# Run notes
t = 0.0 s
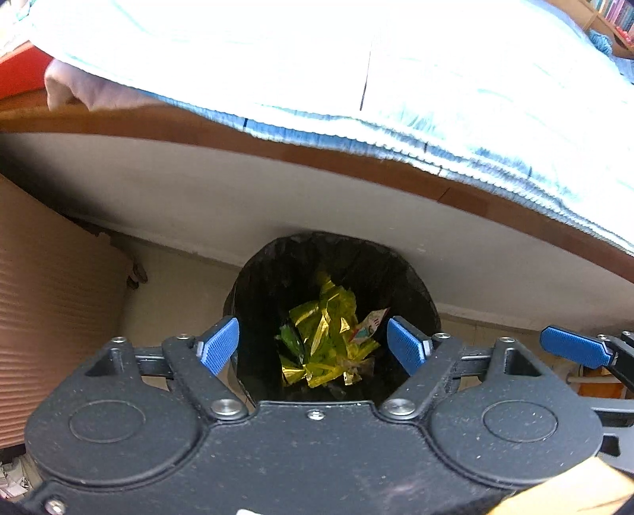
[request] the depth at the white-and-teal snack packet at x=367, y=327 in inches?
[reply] Approximately 18.6 inches.
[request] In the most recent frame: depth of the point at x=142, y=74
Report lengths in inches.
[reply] Approximately 4.9 inches.
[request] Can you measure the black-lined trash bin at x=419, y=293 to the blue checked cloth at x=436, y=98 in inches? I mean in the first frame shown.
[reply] Approximately 11.9 inches.
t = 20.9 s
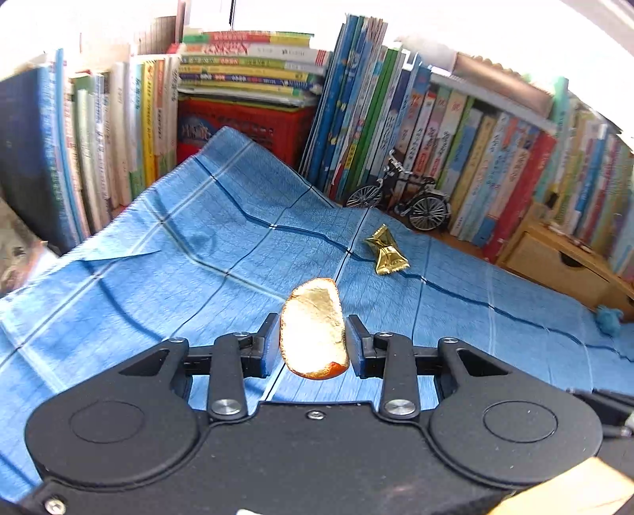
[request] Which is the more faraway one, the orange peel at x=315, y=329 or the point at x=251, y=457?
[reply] The orange peel at x=315, y=329.
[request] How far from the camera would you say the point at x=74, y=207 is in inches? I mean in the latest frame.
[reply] Approximately 10.5 inches.
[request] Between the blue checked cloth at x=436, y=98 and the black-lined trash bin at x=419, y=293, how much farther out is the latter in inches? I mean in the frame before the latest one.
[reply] Approximately 10.0 inches.
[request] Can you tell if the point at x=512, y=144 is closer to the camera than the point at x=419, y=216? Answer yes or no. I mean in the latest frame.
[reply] Yes.
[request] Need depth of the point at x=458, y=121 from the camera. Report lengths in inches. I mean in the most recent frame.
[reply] Approximately 14.3 inches.
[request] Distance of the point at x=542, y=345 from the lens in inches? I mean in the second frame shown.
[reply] Approximately 12.1 inches.
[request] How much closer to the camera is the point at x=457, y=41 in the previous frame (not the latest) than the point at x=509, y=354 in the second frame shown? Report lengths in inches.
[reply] 5.1 inches.
